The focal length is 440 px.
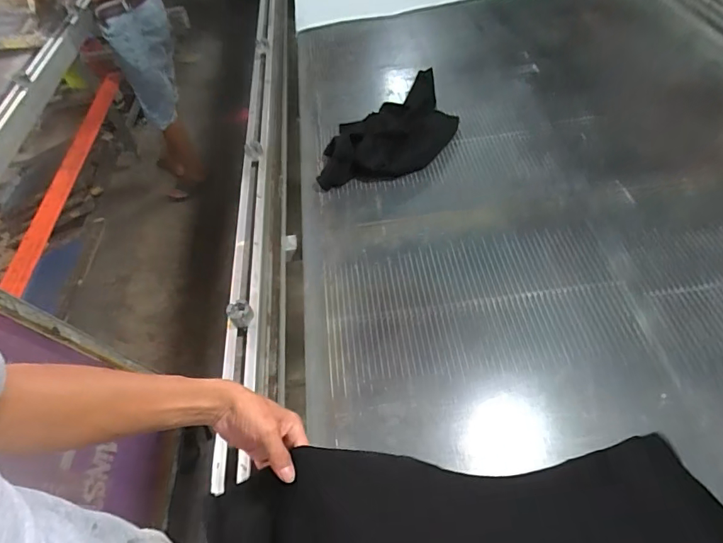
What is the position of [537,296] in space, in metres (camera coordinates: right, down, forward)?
(0.292, 0.041, 0.740)

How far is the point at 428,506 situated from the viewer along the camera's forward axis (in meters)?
0.570

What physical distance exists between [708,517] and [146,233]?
1.950 metres

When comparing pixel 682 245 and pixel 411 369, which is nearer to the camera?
pixel 411 369

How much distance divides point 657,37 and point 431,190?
85.7 centimetres

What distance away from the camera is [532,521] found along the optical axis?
0.556 m

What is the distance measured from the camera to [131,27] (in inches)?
52.82

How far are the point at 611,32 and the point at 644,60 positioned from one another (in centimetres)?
11.6

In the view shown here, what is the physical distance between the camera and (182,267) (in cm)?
189.6

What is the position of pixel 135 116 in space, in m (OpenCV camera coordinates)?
(-1.074, -0.734, 2.115)

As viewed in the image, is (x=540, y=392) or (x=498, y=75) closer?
(x=540, y=392)

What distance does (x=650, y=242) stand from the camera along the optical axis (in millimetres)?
771

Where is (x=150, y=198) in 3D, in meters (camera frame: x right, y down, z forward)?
(-0.980, -0.340, 2.062)

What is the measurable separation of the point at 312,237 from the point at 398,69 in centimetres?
60.9

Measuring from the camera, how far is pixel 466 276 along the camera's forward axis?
2.566ft

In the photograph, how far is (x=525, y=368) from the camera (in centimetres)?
68.3

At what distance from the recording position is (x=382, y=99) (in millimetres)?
1163

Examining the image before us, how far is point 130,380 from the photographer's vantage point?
0.477 meters

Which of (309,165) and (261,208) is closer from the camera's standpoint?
(261,208)

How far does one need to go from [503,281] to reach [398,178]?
0.318m

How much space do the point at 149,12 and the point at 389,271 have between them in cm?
113.3

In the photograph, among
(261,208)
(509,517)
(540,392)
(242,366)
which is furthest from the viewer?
(261,208)

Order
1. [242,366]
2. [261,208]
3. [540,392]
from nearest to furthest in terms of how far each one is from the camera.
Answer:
1. [540,392]
2. [242,366]
3. [261,208]
